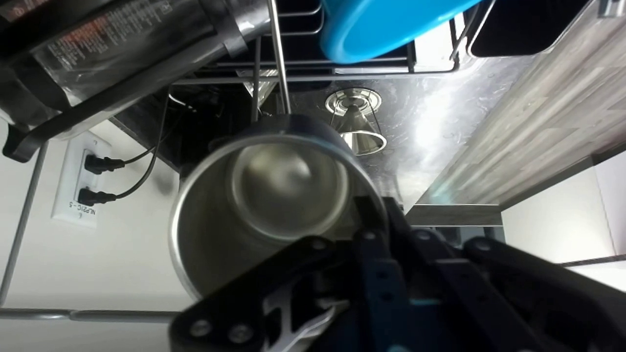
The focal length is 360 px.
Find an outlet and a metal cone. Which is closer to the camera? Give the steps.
Outlet: pixel (82, 177), depth ~ 44.9 cm
Metal cone: pixel (360, 134), depth ~ 62.3 cm
Depths: 44.9 < 62.3
Answer: outlet
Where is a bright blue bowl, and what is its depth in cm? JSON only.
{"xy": [386, 24], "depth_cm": 17.3}
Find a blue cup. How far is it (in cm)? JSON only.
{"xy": [278, 190], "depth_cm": 22.1}
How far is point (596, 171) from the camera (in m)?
3.114
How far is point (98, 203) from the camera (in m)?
0.477
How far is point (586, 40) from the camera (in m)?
1.720
